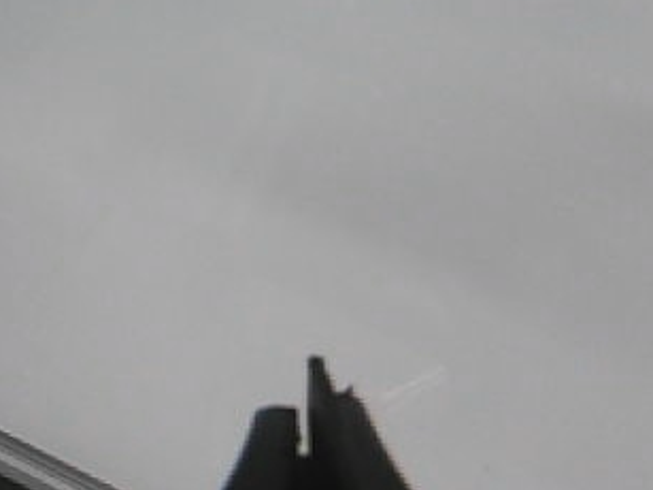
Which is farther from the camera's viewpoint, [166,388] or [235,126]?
[166,388]

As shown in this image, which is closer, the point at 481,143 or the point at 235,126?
the point at 481,143

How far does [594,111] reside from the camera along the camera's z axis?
29.9 centimetres

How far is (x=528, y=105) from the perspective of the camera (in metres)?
0.304

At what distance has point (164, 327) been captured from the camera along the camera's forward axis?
1.230 ft

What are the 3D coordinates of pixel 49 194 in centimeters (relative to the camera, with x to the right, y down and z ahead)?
(-9.9, -1.8, 37.3)

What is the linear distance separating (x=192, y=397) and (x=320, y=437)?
283 millimetres

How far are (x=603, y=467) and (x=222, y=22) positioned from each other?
0.603 ft

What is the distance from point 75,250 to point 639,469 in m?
0.204

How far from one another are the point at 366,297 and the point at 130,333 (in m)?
0.094

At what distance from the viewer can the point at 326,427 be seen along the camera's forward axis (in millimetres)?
107

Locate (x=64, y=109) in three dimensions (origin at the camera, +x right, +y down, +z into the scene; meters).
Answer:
(-0.091, -0.047, 0.359)

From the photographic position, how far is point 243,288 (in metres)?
0.358

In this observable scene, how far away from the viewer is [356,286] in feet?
1.125

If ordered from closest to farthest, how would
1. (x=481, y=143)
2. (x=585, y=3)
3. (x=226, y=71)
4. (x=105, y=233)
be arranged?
1. (x=585, y=3)
2. (x=481, y=143)
3. (x=226, y=71)
4. (x=105, y=233)

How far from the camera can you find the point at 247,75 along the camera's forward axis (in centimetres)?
33.1

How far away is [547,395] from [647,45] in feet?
0.369

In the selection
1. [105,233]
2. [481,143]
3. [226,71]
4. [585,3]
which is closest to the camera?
[585,3]

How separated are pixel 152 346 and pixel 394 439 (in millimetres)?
93

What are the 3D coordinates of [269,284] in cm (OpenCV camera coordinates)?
(-1.9, 1.3, 35.4)

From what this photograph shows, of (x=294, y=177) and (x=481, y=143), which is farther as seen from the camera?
(x=294, y=177)

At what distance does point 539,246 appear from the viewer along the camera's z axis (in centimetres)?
31.8

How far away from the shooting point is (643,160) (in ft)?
0.983
